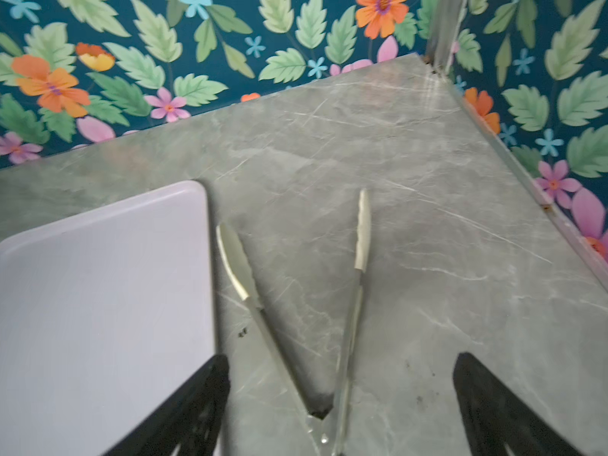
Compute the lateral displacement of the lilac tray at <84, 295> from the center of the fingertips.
27.7 centimetres left
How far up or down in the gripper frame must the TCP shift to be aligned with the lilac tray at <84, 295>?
10.7 centimetres down
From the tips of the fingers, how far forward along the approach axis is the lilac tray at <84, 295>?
around 15.6 centimetres
